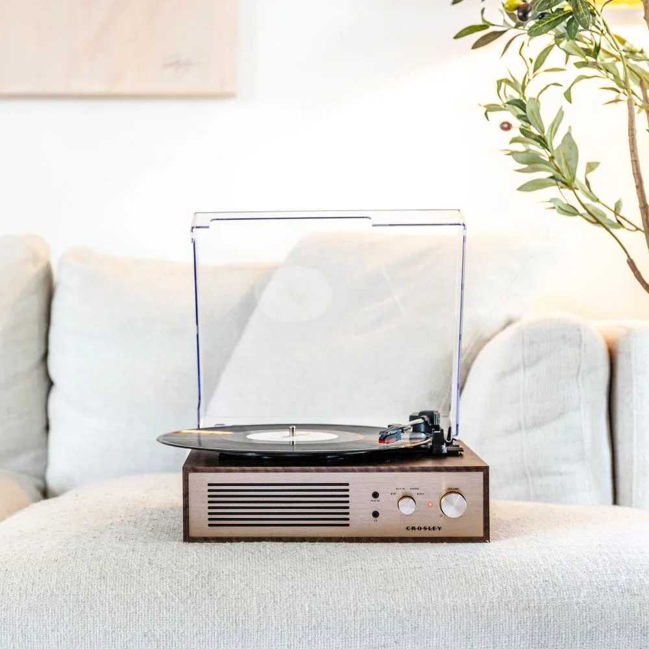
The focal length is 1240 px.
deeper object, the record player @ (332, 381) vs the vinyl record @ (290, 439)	The record player
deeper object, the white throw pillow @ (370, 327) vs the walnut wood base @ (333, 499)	The white throw pillow
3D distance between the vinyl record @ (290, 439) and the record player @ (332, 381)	33 cm
